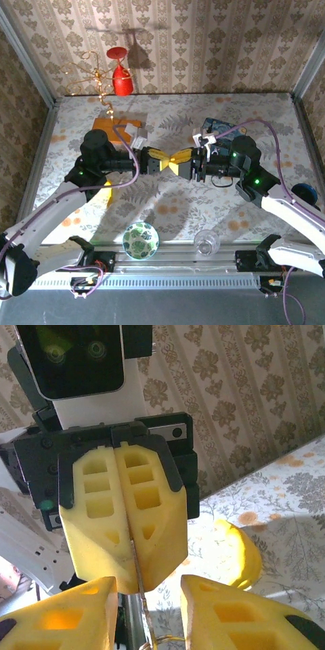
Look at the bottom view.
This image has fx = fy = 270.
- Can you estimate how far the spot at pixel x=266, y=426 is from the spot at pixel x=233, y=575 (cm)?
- 48.7 centimeters
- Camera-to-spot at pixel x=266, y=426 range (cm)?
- 75.6 centimeters
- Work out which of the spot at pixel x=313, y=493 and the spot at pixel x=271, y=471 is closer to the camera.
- The spot at pixel x=313, y=493
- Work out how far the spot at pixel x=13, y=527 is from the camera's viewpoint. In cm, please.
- 40.1 centimeters
